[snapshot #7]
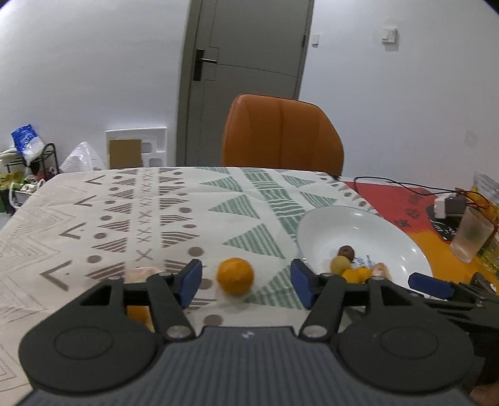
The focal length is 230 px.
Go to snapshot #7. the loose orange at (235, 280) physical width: 3.9 cm
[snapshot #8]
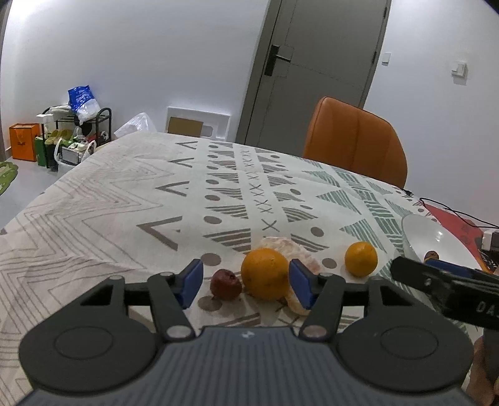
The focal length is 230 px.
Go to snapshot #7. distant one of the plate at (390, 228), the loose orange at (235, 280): The plate
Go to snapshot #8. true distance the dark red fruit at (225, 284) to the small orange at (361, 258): 14.4 cm
